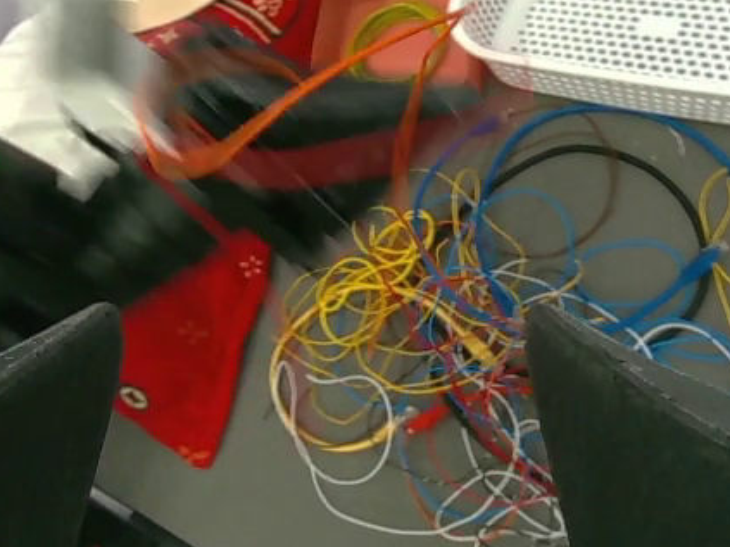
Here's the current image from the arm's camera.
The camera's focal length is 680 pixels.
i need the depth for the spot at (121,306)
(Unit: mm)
293 millimeters

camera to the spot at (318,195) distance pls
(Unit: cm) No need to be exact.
28 centimeters

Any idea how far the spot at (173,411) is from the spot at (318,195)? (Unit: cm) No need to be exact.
46 centimeters

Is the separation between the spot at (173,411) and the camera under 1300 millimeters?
yes

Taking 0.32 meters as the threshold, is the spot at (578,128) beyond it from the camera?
yes

